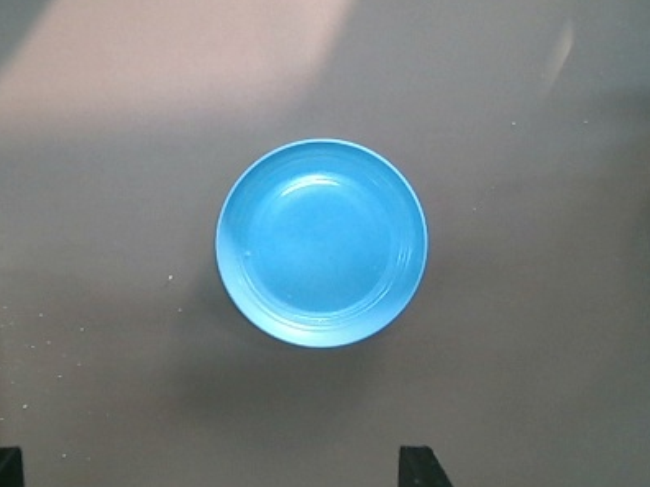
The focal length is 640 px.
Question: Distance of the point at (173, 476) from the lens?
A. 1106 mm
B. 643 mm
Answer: B

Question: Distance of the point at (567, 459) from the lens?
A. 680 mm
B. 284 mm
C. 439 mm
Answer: A

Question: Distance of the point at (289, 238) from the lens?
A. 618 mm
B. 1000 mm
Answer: A

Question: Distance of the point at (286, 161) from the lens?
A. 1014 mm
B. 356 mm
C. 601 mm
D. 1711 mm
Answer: C

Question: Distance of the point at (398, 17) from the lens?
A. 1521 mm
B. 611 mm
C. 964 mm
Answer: B

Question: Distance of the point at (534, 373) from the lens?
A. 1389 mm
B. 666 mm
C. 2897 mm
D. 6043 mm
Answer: B

